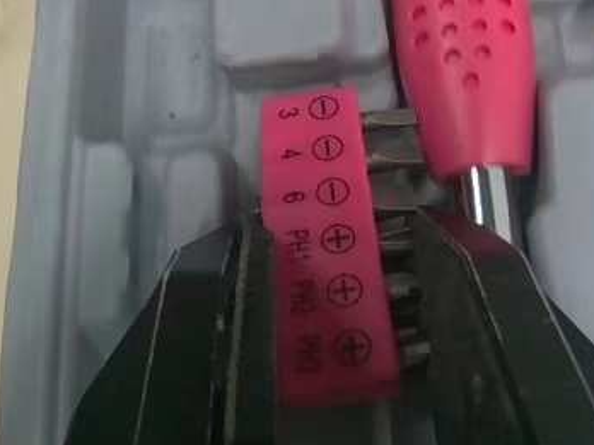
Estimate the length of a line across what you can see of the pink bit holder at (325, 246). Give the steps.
Real span ≈ 4.8 cm
Edges: (309, 92), (342, 402)
Span in the image = √((342 - 309)² + (402 - 92)²) = 312 px
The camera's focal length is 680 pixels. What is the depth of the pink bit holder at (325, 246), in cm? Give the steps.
Depth = focal length × real span / span in the image = 680 × 4.8 / 312 = 10.5 cm
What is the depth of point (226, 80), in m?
0.123
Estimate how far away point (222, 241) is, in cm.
9.0
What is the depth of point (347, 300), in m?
0.092
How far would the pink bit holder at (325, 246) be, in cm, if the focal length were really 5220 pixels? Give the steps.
Depth = focal length × real span / span in the image = 5220 × 4.8 / 312 = 80.3 cm
